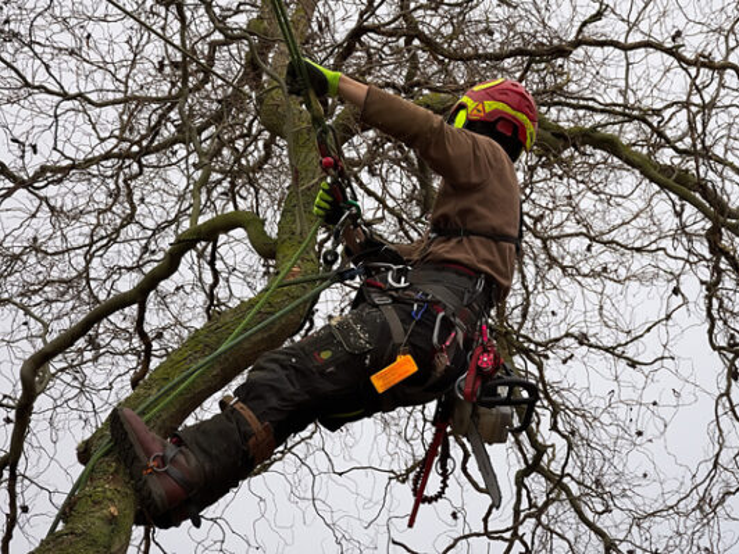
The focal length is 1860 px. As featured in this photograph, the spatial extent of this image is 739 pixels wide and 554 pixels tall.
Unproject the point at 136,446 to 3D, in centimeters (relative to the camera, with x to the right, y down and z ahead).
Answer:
(-69, 50, 553)

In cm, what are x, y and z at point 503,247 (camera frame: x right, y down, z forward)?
(48, -10, 668)

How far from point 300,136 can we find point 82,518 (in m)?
4.43

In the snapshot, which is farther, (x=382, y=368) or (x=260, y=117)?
(x=260, y=117)

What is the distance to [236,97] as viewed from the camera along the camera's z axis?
839 cm

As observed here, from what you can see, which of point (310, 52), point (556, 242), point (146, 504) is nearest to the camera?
point (146, 504)

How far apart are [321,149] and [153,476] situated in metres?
1.41

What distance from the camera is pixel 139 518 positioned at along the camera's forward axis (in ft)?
19.6

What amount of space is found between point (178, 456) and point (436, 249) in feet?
4.86

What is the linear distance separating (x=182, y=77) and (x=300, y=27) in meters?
1.72

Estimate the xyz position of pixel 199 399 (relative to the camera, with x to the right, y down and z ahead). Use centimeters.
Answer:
(-64, 46, 701)

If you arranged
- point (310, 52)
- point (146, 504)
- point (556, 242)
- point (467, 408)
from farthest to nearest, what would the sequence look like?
point (556, 242)
point (310, 52)
point (467, 408)
point (146, 504)

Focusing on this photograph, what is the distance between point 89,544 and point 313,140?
4.46 metres

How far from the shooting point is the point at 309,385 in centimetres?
586

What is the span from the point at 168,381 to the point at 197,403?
6.9 inches

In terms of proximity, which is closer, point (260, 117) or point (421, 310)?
point (421, 310)

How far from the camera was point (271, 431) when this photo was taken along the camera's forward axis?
574 centimetres

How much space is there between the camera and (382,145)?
9.47 m

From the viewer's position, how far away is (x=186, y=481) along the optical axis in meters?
5.49

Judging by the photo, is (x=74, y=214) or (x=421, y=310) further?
(x=74, y=214)

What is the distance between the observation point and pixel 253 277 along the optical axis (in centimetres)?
1013

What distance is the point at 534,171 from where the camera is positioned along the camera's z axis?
1017 centimetres

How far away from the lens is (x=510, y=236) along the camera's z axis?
6655mm
